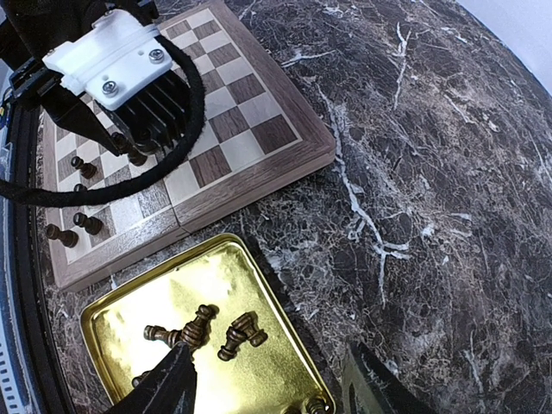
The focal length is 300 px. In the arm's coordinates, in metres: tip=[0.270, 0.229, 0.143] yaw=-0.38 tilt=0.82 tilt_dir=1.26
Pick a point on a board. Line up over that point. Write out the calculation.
Board: at (263, 140)
Spot straight below the gripper: (282, 334)
Offset right in the picture ≈ -0.012 m
Offset up in the picture ≈ 0.155 m
Picture right, in the arm's axes = (cos(yaw), sin(yaw)) = (cos(-0.38), sin(-0.38)) = (0.929, -0.371)
Picture up, in the arm's axes = (-sin(yaw), cos(yaw)) = (0.371, 0.929)
Move = offset right * picture right + offset up * picture up = -0.012 * (0.929, -0.371) + 0.155 * (0.371, 0.929) = (0.046, 0.148) m
New position = tip + move = (0.270, 0.229) + (0.046, 0.148) = (0.316, 0.377) m
Distance to move = sqrt(0.046^2 + 0.148^2) = 0.155 m
Already lined up (within 0.02 m)? 0.155 >= 0.02, so no
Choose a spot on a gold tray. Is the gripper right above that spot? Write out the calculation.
Gold tray: at (271, 377)
Spot straight below the gripper: (282, 334)
Offset right in the picture ≈ -0.010 m
Offset up in the picture ≈ -0.035 m
Picture right, in the arm's axes = (cos(yaw), sin(yaw)) = (cos(-0.38), sin(-0.38)) = (0.929, -0.371)
Picture up, in the arm's axes = (-sin(yaw), cos(yaw)) = (0.371, 0.929)
Move = offset right * picture right + offset up * picture up = -0.010 * (0.929, -0.371) + (-0.035) * (0.371, 0.929) = (-0.022, -0.029) m
New position = tip + move = (0.270, 0.229) + (-0.022, -0.029) = (0.248, 0.200) m
Distance to move = sqrt((-0.022)^2 + (-0.029)^2) = 0.036 m
Lined up (within 0.02 m)? 0.036 >= 0.02, so no
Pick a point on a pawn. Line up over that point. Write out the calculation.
Pawn: at (67, 237)
Spot straight below the gripper: (282, 334)
Offset right in the picture ≈ -0.192 m
Offset up in the picture ≈ 0.072 m
Picture right, in the arm's axes = (cos(yaw), sin(yaw)) = (cos(-0.38), sin(-0.38)) = (0.929, -0.371)
Picture up, in the arm's axes = (-sin(yaw), cos(yaw)) = (0.371, 0.929)
Move = offset right * picture right + offset up * picture up = -0.192 * (0.929, -0.371) + 0.072 * (0.371, 0.929) = (-0.152, 0.138) m
New position = tip + move = (0.270, 0.229) + (-0.152, 0.138) = (0.118, 0.367) m
Distance to move = sqrt((-0.152)^2 + 0.138^2) = 0.205 m
Already lined up (within 0.02 m)? 0.205 >= 0.02, so no
